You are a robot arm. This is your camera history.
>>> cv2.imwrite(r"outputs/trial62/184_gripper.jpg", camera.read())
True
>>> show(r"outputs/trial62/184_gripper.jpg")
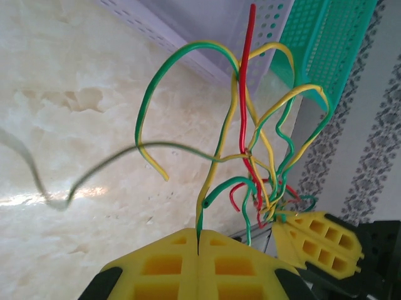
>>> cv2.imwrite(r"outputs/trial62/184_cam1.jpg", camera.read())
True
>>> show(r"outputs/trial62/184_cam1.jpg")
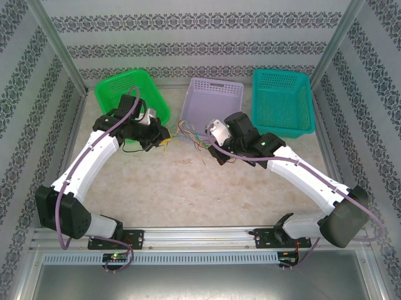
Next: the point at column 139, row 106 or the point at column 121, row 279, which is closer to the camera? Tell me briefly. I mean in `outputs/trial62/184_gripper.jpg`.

It looks like the point at column 121, row 279 is nearer.

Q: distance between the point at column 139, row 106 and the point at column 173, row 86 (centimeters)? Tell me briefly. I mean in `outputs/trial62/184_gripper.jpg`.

About 6.0 cm, straight-line.

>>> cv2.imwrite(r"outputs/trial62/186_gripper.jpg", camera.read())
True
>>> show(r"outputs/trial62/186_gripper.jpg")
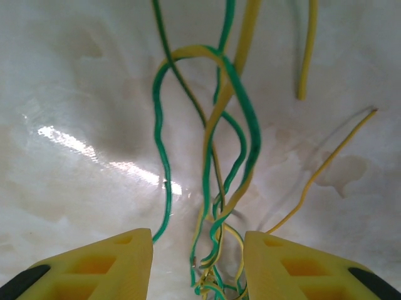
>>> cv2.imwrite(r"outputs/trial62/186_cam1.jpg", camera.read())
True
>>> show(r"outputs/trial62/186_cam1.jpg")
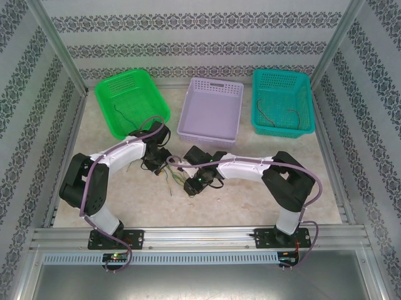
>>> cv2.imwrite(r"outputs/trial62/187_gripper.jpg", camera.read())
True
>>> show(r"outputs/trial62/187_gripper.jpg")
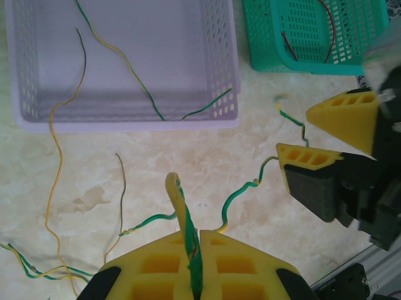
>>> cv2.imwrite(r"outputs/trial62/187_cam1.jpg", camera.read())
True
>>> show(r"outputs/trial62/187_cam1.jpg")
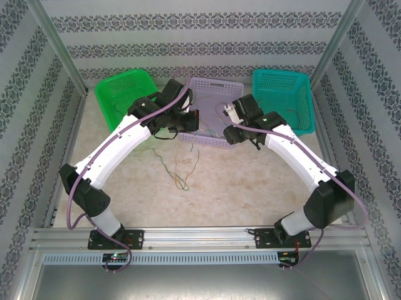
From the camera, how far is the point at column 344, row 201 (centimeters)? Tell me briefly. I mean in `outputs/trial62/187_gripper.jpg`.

Approximately 16.2 cm.

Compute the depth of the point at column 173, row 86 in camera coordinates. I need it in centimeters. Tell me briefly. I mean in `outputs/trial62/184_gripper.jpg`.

Its depth is about 34.5 cm.

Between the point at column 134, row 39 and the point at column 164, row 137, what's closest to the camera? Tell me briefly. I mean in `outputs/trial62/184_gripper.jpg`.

Going with the point at column 134, row 39.

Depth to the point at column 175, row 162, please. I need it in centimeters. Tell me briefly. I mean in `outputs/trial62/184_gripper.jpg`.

I'd estimate 39.4 cm.

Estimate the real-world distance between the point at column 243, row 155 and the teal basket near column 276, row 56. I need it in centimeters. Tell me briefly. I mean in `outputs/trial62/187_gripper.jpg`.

Around 16.1 cm, point to point.

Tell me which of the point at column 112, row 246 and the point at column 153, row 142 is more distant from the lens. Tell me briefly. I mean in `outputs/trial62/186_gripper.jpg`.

The point at column 153, row 142 is the more distant one.

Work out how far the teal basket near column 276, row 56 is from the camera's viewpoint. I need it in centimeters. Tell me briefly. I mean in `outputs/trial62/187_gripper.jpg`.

It's 35.2 cm away.

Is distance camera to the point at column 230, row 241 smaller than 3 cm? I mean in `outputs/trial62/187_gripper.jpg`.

nope

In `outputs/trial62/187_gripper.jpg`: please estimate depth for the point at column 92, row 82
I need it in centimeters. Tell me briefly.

The camera is 33.2 cm from the point at column 92, row 82.

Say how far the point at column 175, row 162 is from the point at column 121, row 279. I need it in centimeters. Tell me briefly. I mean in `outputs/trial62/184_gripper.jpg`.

Around 33.6 cm, point to point.

